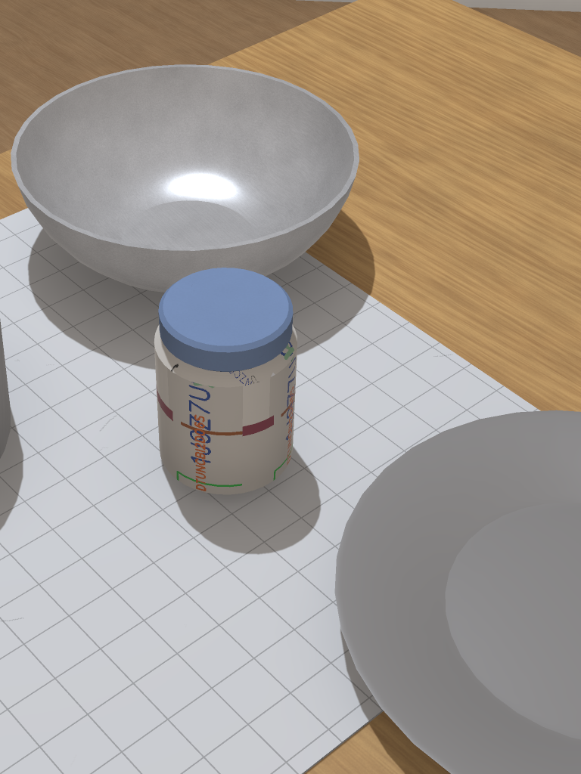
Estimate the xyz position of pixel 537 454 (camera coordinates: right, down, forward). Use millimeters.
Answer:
(121, 33, 644)

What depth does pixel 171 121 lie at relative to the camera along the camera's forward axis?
32.42 inches

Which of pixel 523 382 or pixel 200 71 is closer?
pixel 523 382

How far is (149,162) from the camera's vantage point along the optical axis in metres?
0.820

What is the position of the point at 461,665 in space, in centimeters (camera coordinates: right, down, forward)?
(7.3, 11.9, 55.8)

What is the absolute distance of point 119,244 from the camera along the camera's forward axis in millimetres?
673

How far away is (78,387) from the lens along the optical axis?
27.09 inches

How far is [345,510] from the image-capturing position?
2.063 feet

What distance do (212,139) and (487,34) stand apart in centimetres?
29.0

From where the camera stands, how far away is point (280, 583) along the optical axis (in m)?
0.594

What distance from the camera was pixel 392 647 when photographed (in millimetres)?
553

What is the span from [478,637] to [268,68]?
522 millimetres

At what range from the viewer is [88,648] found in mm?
564

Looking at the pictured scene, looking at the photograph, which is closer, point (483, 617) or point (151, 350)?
point (483, 617)

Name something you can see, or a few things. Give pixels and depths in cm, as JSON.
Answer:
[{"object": "bowl", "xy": [184, 171], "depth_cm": 82.3}]

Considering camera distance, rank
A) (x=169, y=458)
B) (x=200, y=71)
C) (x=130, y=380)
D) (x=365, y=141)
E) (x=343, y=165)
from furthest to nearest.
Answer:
(x=365, y=141) > (x=200, y=71) > (x=343, y=165) > (x=130, y=380) > (x=169, y=458)

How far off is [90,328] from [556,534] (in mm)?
278

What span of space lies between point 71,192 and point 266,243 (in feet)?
0.529
